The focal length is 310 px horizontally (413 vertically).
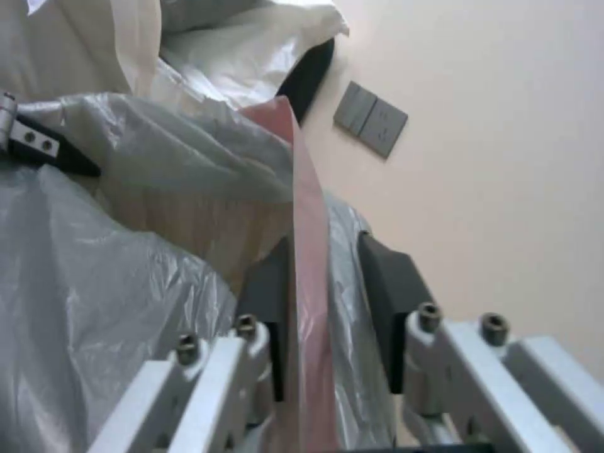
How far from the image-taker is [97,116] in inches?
8.33

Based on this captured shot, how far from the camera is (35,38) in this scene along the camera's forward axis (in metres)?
0.37

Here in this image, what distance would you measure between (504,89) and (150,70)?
0.65 m

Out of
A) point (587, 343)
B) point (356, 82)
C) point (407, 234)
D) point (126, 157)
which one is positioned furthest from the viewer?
point (356, 82)

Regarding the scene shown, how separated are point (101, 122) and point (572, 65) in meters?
0.76

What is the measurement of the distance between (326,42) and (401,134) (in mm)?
287

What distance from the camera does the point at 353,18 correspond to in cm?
82.2

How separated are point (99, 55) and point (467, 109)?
0.66 meters

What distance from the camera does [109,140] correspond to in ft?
0.70

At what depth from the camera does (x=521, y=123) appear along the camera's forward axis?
58.7 centimetres

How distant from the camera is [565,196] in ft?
1.75

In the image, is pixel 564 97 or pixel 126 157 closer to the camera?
pixel 126 157

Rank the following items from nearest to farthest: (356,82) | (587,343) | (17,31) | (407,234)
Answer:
(17,31) < (587,343) < (407,234) < (356,82)

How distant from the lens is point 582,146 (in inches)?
21.04

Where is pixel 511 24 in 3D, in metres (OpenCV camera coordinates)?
(0.432, -0.317, 0.628)

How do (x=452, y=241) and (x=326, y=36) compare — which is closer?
(x=452, y=241)

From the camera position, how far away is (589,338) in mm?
488

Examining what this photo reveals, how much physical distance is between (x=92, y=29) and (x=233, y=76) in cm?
35.8

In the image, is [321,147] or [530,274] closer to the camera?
[530,274]

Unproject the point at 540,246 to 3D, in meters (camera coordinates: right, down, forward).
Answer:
(0.423, 0.024, 0.540)

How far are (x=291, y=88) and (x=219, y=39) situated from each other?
20.0cm

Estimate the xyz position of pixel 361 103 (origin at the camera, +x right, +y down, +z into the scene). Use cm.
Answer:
(14.7, -23.5, 76.9)

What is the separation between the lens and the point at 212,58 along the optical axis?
27.12 inches
